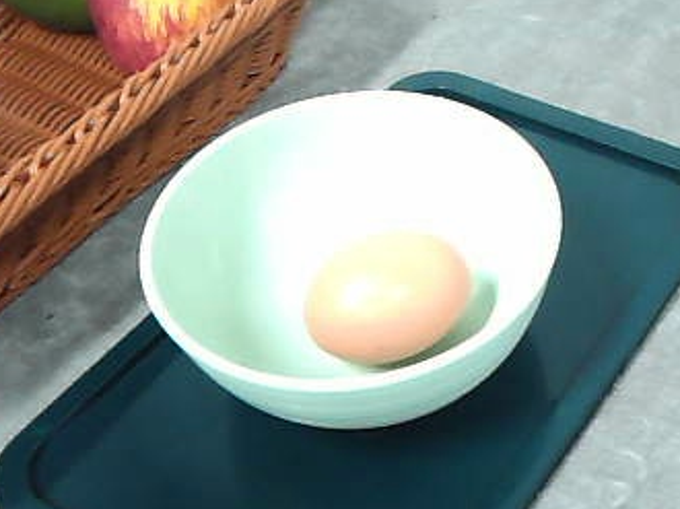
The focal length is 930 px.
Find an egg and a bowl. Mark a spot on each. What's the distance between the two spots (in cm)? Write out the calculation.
Egg: pixel (388, 295), depth ~ 29.9 cm
Bowl: pixel (324, 172), depth ~ 33.8 cm
Difference in the image plane ~ 5.5 cm
Depth difference = 33.8 - 29.9 = 3.9 cm
Total distance = sqrt(difference in the image plane**2 + depth difference**2) = sqrt(5.5**2 + 3.9**2) = 6.7 cm
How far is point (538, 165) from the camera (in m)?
0.302
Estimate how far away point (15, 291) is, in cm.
36.9
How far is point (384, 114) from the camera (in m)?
0.330
